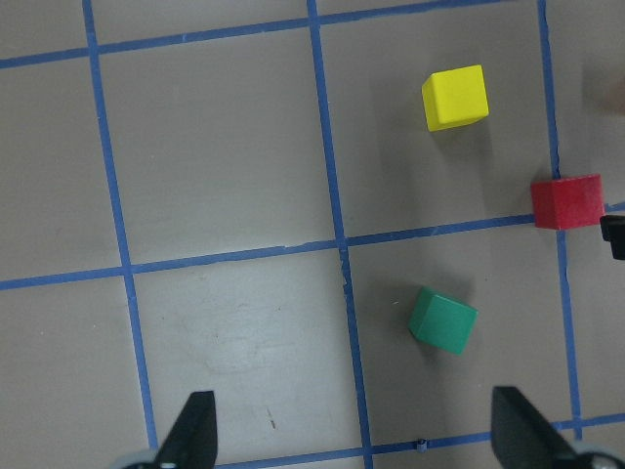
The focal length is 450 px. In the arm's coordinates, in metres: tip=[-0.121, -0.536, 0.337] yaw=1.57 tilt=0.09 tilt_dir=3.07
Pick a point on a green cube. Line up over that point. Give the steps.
Green cube: at (441, 321)
Going straight down, the gripper lands at: (327, 281)
Gap right in the image ≈ 0.113 m
Gap up in the image ≈ -0.037 m
Image right, in the arm's axes = (cos(yaw), sin(yaw)) = (cos(1.57), sin(1.57)) = (0.001, 1.000)
Image up, in the arm's axes = (-sin(yaw), cos(yaw)) = (-1.000, 0.001)
Move = gap right · image right + gap up · image up = 0.113 · (0.001, 1.000) + (-0.037) · (-1.000, 0.001) = (0.037, 0.113) m
Target = tip + move = (-0.121, -0.536) + (0.037, 0.113) = (-0.084, -0.423) m
Distance to move = √(0.037² + 0.113²) = 0.119 m
Already lined up (within 0.02 m)? 0.119 ≥ 0.02, so no
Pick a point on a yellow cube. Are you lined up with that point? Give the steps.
Yellow cube: at (454, 93)
Going straight down, the gripper lands at: (327, 281)
Gap right in the image ≈ 0.128 m
Gap up in the image ≈ 0.188 m
Image right, in the arm's axes = (cos(yaw), sin(yaw)) = (cos(1.57), sin(1.57)) = (0.001, 1.000)
Image up, in the arm's axes = (-sin(yaw), cos(yaw)) = (-1.000, 0.001)
Move = gap right · image right + gap up · image up = 0.128 · (0.001, 1.000) + 0.188 · (-1.000, 0.001) = (-0.188, 0.128) m
Target = tip + move = (-0.121, -0.536) + (-0.188, 0.128) = (-0.309, -0.408) m
Distance to move = √((-0.188)² + 0.128²) = 0.227 m
Lined up (within 0.02 m)? 0.227 ≥ 0.02, so no
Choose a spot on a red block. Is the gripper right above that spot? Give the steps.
Red block: at (567, 202)
Going straight down, the gripper lands at: (327, 281)
Gap right in the image ≈ 0.240 m
Gap up in the image ≈ 0.079 m
Image right, in the arm's axes = (cos(yaw), sin(yaw)) = (cos(1.57), sin(1.57)) = (0.001, 1.000)
Image up, in the arm's axes = (-sin(yaw), cos(yaw)) = (-1.000, 0.001)
Move = gap right · image right + gap up · image up = 0.240 · (0.001, 1.000) + 0.079 · (-1.000, 0.001) = (-0.079, 0.240) m
Target = tip + move = (-0.121, -0.536) + (-0.079, 0.240) = (-0.200, -0.296) m
Distance to move = √((-0.079)² + 0.240²) = 0.253 m
Lined up (within 0.02 m)? 0.253 ≥ 0.02, so no
